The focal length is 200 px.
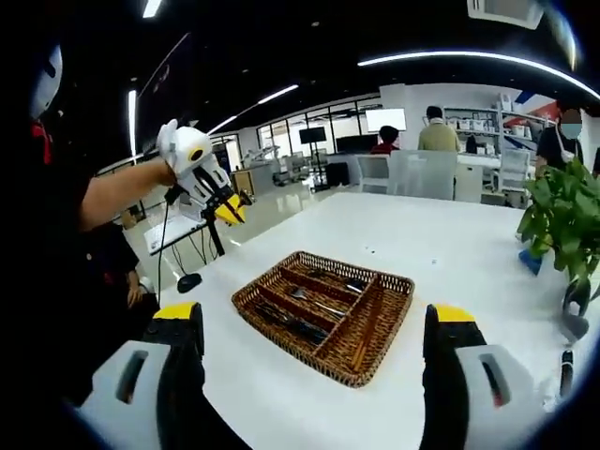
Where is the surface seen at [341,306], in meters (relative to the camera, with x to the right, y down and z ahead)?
(0.068, 0.196, 0.410)

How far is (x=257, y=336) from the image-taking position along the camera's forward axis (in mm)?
363

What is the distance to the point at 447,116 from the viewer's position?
3.556m

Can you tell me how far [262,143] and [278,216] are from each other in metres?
3.635

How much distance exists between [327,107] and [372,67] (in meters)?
2.233

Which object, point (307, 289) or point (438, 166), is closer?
point (307, 289)

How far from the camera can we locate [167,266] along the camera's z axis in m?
2.261

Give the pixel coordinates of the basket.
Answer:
[323,361]

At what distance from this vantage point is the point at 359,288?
1.456 feet

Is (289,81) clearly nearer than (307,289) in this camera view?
No

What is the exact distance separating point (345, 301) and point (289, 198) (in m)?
4.161

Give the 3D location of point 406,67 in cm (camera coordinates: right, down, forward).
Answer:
(226.9, -362.8, 328.4)

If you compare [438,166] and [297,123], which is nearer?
[438,166]

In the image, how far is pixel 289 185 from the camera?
5829mm

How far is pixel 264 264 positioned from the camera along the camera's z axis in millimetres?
634

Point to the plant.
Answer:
[558, 211]

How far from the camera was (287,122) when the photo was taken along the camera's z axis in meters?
5.712

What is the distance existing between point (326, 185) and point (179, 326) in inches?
195.64

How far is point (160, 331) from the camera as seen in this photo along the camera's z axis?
0.200 ft
